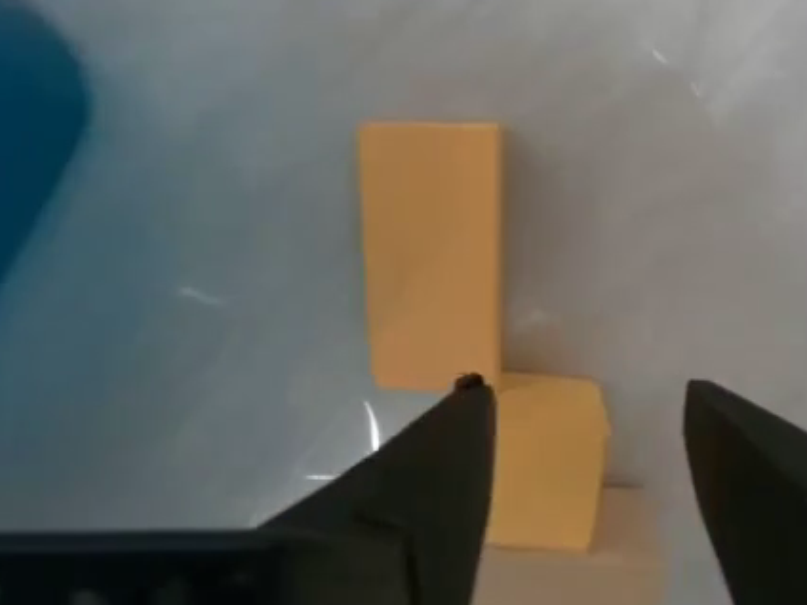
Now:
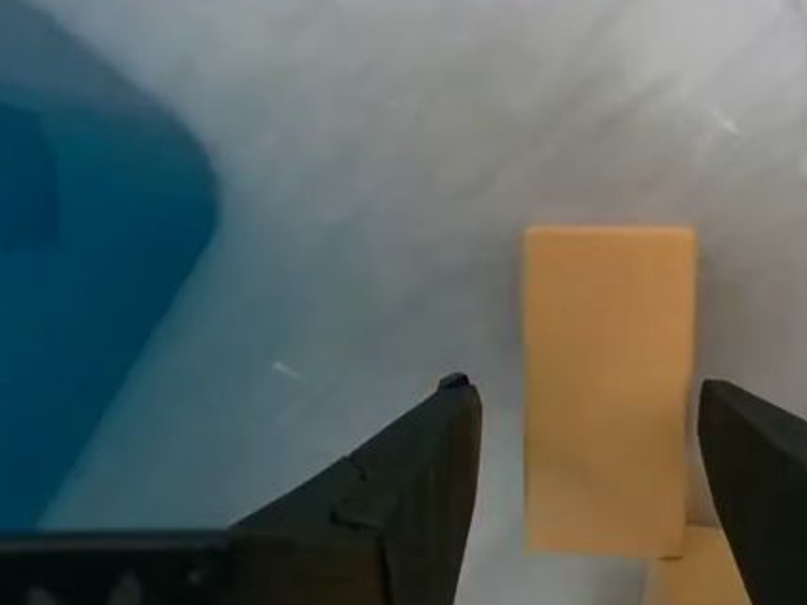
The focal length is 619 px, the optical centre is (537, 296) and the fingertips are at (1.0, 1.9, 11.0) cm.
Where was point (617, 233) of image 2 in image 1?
[438, 128]
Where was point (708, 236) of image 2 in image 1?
[524, 134]
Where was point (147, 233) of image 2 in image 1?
[19, 134]
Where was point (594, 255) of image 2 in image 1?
[414, 146]
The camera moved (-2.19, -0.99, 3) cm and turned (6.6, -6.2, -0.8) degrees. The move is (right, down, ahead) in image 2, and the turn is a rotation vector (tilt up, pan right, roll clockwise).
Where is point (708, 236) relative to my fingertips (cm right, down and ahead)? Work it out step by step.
In image 1: (524, 134)
Lens distortion: small
Corrected for the turn = (524, 134) rotated by (-6.6, 6.2, 0.8) degrees = (592, 208)
Disparity in x = 592 - 708 = -116 px
Pixels from centre = 592 - 537 = 55 px
Depth = (focal length * move right - pixels from centre * move ahead) / disparity = (619 * (-2.19) - 55 * 3) / (-116) = (-1355.61 - 165) / (-116) = -1520.61 / (-116) = 13.1 cm
Right of the camera = (x - centre x) * depth / focal length = (708 - 537) * 13.1 / 619 = 3.6 cm
Down from the camera = (y - centre y) * depth / focal length = (236 - 296) * 13.1 / 619 = -1.3 cm
From the fingertips = (right, down, depth) - fingertips = (3.6, -1.3, 13.1) - (1.0, 1.9, 11.0) = (2.6, -3.2, 2.1) cm
Would the fingertips close on that exact spot? no
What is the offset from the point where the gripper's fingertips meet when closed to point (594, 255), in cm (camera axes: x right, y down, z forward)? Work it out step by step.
In image 1: (414, 146)
Lens distortion: small
Corrected for the turn = (414, 146) rotated by (-6.6, 6.2, 0.8) degrees = (486, 220)
Disparity in x = 486 - 594 = -108 px
Pixels from centre = 486 - 537 = -51 px
Depth = (focal length * move right - pixels from centre * move ahead) / disparity = (619 * (-2.19) - (-51) * 3) / (-108) = (-1355.61 - (-153)) / (-108) = -1202.61 / (-108) = 11.1 cm
Right of the camera = (x - centre x) * depth / focal length = (594 - 537) * 11.1 / 619 = 1.0 cm
Down from the camera = (y - centre y) * depth / focal length = (255 - 296) * 11.1 / 619 = -0.7 cm
From the fingertips = (right, down, depth) - fingertips = (1.0, -0.7, 11.1) - (1.0, 1.9, 11.0) = (0.0, -2.6, 0.1) cm
Would the fingertips close on that exact spot? no
